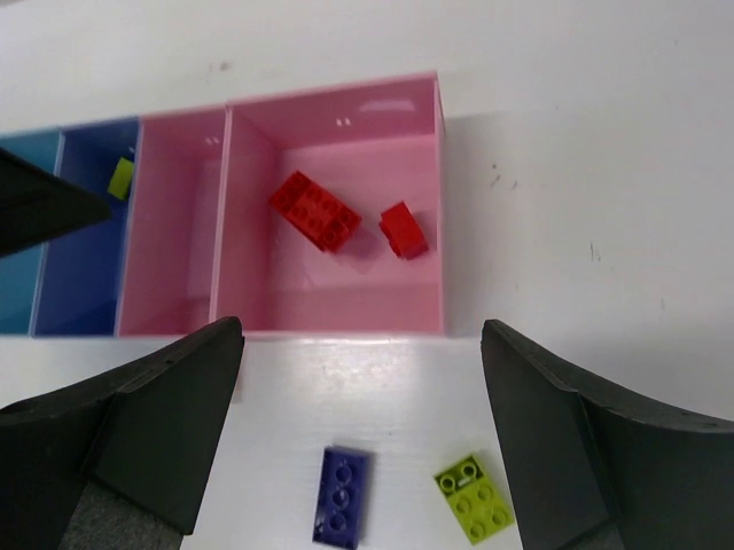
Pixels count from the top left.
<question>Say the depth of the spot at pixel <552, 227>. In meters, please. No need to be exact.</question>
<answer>0.32 m from the camera.</answer>
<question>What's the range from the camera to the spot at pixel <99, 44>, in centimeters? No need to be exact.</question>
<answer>The camera is 46 cm from the spot at pixel <99, 44>.</answer>
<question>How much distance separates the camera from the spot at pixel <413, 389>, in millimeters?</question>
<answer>The camera is 324 mm from the spot at pixel <413, 389>.</answer>
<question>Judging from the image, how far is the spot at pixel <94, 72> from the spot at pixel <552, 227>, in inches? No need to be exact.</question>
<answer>It's about 18 in.</answer>
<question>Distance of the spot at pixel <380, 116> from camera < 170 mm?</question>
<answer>No.</answer>
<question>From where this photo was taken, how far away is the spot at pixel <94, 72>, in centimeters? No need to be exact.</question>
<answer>Looks like 46 cm.</answer>
